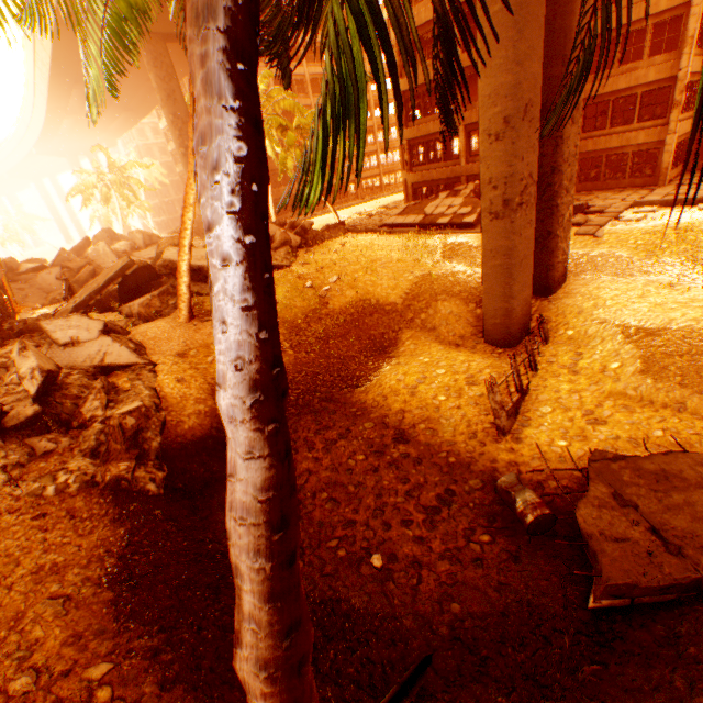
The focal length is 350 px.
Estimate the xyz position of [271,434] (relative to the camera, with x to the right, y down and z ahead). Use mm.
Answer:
(-385, 401, 1701)

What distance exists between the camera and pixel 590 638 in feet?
14.7

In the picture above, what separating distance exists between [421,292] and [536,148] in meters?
6.40

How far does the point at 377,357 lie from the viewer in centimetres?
1341

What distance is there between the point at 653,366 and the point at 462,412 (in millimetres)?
4892

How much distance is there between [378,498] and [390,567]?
158 cm

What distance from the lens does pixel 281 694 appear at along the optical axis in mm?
1817

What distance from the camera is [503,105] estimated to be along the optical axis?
352 inches

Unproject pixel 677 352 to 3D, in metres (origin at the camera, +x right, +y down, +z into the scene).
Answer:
(8.26, 0.01, 8.91)

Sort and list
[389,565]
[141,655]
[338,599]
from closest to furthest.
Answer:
[141,655]
[338,599]
[389,565]

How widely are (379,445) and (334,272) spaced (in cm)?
943

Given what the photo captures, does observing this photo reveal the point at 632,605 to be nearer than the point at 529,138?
Yes

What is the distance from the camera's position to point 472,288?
576 inches

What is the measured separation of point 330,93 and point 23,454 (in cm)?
935

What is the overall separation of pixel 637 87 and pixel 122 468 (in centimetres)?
3021

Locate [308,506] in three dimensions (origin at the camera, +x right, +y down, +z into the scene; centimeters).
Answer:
(-92, 330, 745)

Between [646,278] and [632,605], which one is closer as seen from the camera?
[632,605]

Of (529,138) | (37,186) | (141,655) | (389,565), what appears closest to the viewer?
(141,655)

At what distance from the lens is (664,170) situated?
67.6 feet

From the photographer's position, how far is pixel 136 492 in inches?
278

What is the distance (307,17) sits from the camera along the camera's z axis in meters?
4.12

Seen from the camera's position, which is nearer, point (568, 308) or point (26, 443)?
point (26, 443)

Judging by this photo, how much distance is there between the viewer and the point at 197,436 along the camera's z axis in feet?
30.3
